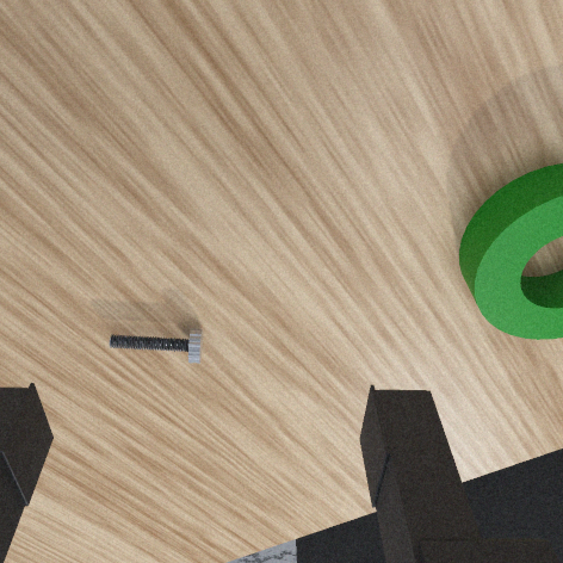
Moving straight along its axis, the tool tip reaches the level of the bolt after 3 inches.
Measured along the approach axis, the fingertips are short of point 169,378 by 3 inches.
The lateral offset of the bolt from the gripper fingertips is 1 inch to the left.
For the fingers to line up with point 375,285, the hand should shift 2 inches to the right.
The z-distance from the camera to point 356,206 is 7 inches.
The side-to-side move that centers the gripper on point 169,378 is 1 inch to the left.
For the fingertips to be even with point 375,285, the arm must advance 3 inches.
